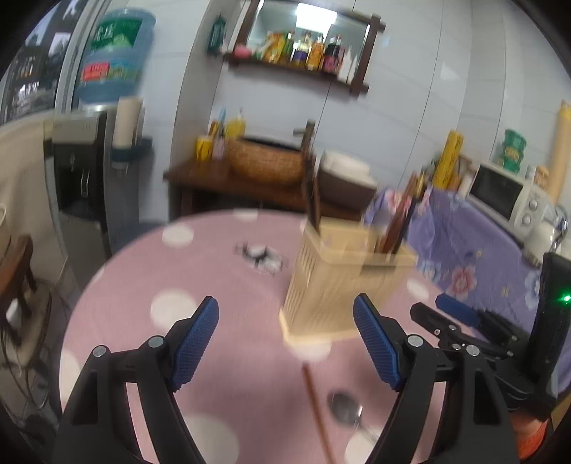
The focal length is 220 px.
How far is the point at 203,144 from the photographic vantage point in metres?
0.932

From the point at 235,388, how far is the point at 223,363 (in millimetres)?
36

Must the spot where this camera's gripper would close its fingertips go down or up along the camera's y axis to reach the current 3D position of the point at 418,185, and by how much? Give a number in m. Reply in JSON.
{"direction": "up", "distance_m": 0.109}

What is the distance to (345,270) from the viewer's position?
212 millimetres

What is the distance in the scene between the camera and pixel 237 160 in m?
0.785

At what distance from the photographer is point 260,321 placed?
297mm

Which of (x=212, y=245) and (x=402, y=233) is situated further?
(x=212, y=245)

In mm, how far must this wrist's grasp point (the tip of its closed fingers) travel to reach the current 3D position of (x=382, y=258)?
133

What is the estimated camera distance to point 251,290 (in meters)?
0.346

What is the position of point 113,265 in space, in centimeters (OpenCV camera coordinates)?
(-29.8, 4.5, 28.9)

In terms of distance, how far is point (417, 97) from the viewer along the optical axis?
3.010ft

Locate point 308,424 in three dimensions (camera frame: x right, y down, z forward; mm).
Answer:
(25, 205, 178)

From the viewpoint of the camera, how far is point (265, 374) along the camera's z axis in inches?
8.92

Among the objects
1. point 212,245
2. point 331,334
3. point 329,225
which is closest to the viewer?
point 329,225

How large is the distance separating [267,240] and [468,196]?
1.055m

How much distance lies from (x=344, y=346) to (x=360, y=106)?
1174mm

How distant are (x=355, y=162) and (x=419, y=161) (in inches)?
29.87

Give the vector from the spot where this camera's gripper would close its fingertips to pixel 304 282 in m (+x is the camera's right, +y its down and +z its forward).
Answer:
(0.020, 0.013, 0.107)

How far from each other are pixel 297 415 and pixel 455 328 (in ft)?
0.614

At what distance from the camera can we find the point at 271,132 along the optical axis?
1.075 metres

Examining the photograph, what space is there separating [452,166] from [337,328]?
1188mm

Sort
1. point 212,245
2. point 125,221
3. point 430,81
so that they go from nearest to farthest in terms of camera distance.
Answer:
1. point 212,245
2. point 125,221
3. point 430,81

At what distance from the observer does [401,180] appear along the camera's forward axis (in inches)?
47.35

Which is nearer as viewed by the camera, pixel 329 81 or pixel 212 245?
pixel 212 245

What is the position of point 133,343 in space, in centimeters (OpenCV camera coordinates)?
(-19.0, 13.0, 20.0)

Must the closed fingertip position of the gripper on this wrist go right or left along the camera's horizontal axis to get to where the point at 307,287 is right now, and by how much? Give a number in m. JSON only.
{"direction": "right", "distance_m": 0.023}

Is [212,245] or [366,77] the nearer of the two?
[212,245]
